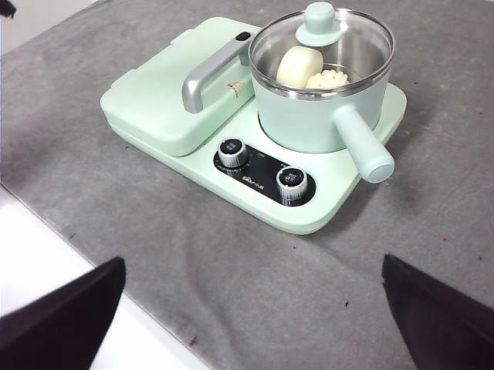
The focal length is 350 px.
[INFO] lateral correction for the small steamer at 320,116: right
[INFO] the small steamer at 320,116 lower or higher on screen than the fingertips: higher
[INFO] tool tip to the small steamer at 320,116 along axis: 256 millimetres
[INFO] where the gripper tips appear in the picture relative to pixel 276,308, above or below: above
